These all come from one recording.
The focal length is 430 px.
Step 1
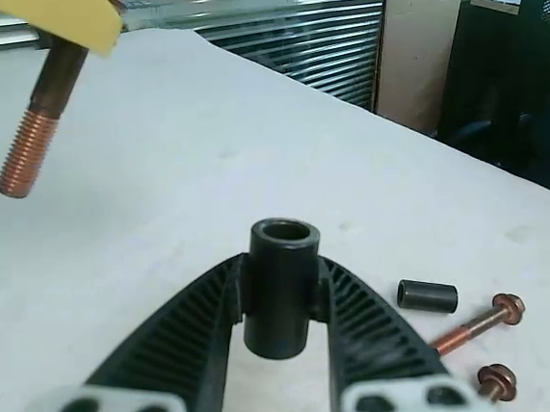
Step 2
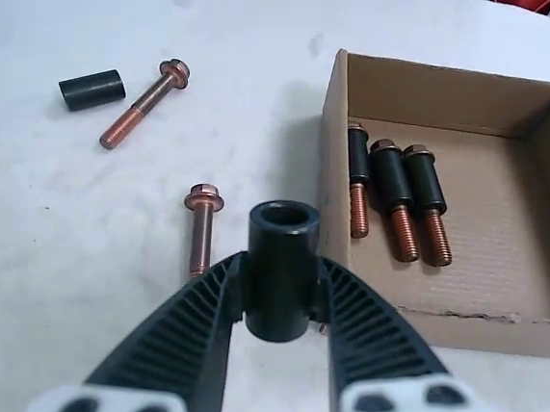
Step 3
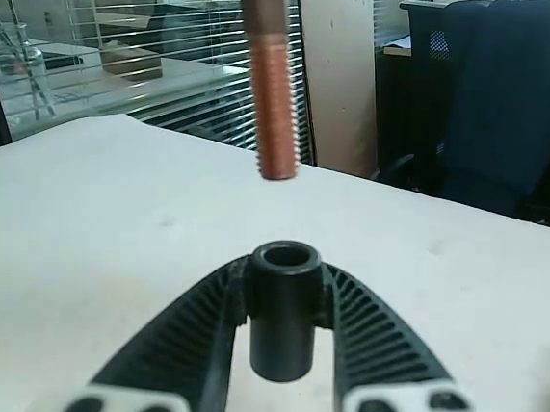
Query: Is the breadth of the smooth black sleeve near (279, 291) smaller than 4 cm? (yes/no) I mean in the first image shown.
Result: yes
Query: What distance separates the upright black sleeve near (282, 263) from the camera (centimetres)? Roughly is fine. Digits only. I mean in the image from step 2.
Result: 12
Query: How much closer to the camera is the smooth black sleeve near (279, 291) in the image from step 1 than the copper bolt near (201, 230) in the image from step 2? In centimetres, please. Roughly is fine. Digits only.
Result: 13
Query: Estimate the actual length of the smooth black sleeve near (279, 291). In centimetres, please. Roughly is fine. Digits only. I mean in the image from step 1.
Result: 4
